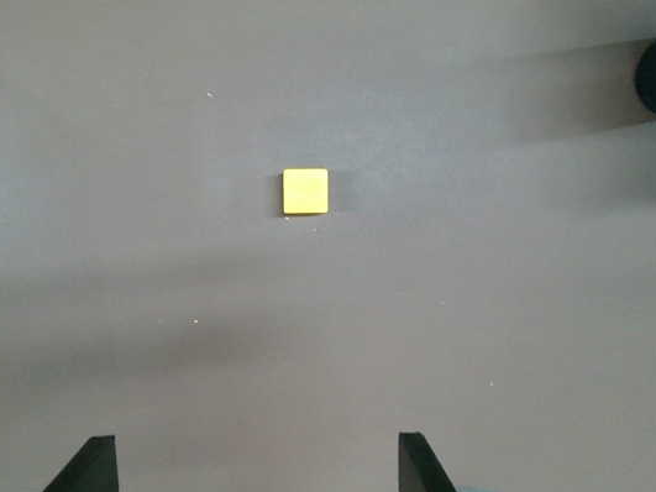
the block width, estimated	5 cm.
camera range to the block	54 cm.
